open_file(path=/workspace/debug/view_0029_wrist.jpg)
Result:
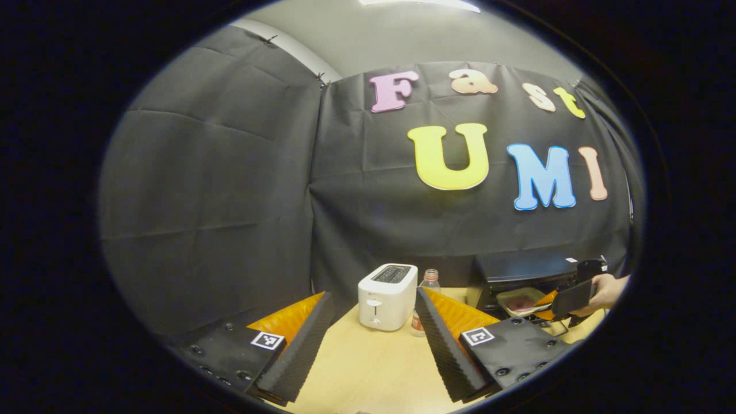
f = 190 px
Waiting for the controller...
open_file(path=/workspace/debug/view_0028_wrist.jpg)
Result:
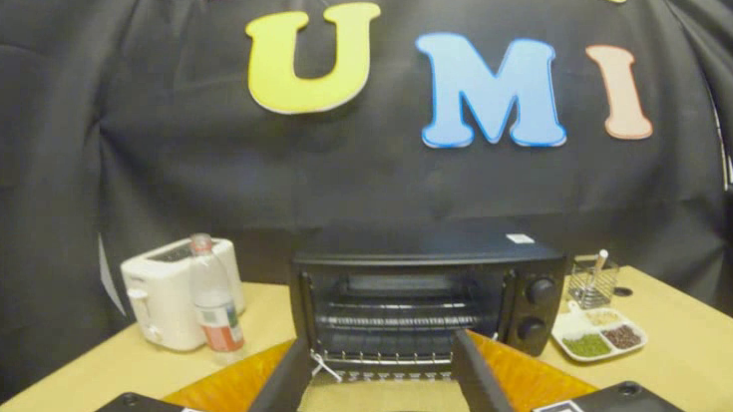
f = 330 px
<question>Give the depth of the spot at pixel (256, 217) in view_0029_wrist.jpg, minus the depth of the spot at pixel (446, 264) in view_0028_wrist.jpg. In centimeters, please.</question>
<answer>26.3 cm</answer>
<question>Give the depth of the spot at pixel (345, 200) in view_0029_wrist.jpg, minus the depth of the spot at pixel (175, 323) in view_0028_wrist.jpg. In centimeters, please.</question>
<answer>42.1 cm</answer>
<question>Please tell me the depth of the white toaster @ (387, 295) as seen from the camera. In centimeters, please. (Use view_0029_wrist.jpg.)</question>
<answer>41.6 cm</answer>
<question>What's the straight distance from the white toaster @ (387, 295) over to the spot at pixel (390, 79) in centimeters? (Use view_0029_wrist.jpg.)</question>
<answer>125.6 cm</answer>
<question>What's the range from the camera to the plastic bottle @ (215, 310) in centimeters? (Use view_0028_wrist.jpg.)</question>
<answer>41.3 cm</answer>
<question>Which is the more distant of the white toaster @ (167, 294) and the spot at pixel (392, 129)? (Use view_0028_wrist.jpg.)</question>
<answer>The spot at pixel (392, 129)</answer>
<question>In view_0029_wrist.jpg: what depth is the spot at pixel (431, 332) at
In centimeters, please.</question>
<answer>9.0 cm</answer>
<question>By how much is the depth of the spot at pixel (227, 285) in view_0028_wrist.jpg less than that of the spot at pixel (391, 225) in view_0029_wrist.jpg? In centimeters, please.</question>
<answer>33.9 cm</answer>
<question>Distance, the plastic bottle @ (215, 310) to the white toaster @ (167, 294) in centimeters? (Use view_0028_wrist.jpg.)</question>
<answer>9.6 cm</answer>
